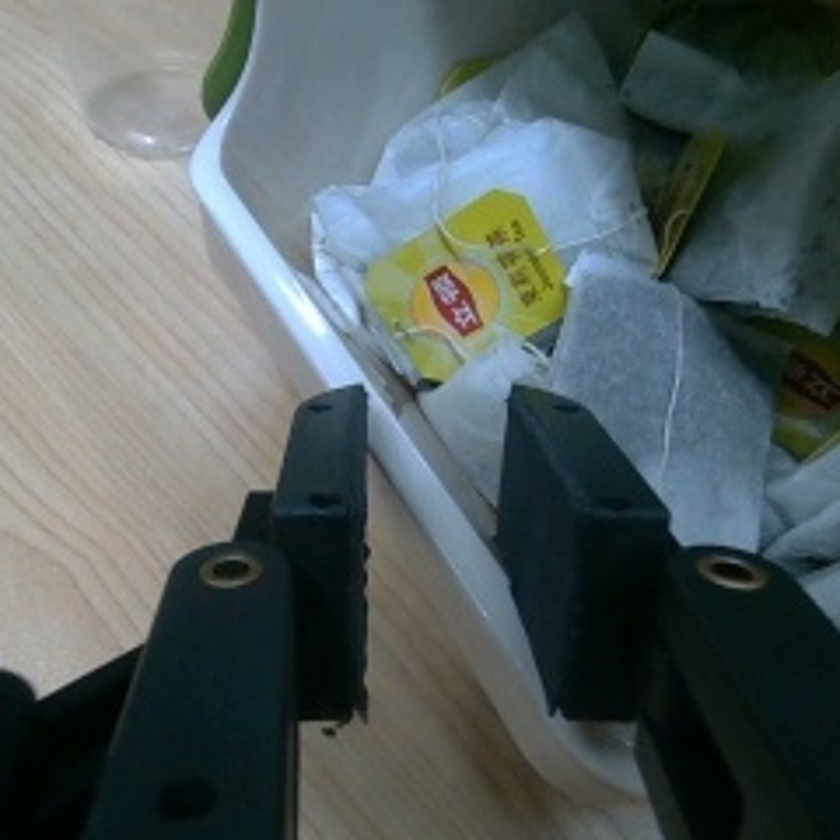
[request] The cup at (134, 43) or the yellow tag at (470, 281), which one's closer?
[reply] the yellow tag
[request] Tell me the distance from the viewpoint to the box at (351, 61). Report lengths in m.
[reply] 0.145 metres
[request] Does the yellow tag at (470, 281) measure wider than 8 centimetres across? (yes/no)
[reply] no
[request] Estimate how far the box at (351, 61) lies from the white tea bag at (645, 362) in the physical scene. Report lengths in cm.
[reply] 7.9 centimetres
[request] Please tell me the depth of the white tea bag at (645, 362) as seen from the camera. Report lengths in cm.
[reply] 13.5 centimetres
